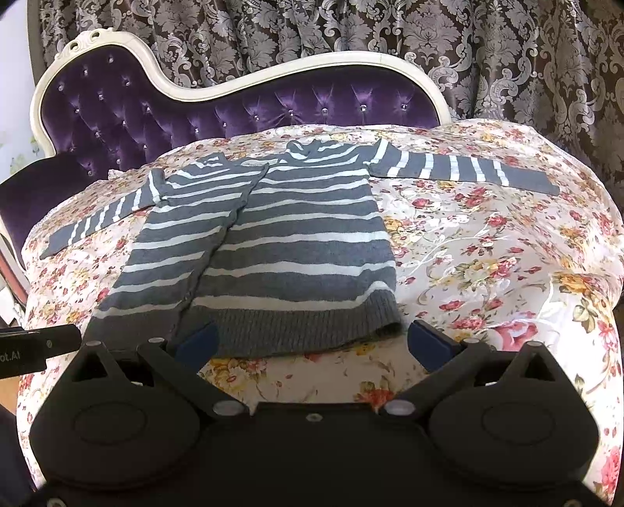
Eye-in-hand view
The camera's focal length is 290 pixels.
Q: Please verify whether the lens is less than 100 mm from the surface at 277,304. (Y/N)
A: N.
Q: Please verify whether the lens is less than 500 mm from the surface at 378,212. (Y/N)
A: Y.
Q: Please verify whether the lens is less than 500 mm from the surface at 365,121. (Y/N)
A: N.
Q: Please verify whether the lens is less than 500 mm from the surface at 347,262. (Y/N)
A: Y.
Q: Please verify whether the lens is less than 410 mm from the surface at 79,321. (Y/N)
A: Y.
